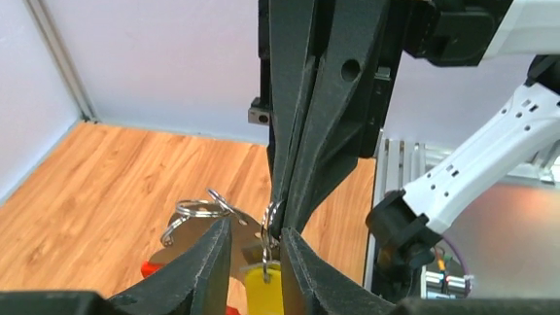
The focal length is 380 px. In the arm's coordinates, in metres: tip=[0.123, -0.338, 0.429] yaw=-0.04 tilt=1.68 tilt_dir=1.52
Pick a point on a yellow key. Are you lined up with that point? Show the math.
Yellow key: pixel (264, 298)
Where the gripper would land if it went straight down: (258, 268)
Offset right in the picture: about 0.002 m
Offset up in the picture: about -0.008 m
Picture right, in the arm's axes = (cos(yaw), sin(yaw)) = (cos(-0.04), sin(-0.04)) = (0.999, -0.040)
Picture up, in the arm's axes = (-sin(yaw), cos(yaw)) = (0.040, 0.999)
Move = offset right * picture right + offset up * picture up = 0.002 * (0.999, -0.040) + (-0.008) * (0.040, 0.999) = (0.002, -0.008) m
Goal = tip + move = (0.123, -0.338) + (0.002, -0.008) = (0.125, -0.346) m
Length of the move = sqrt(0.002^2 + (-0.008)^2) = 0.008 m
Lined up (within 0.02 m)? 0.008 < 0.02, so yes
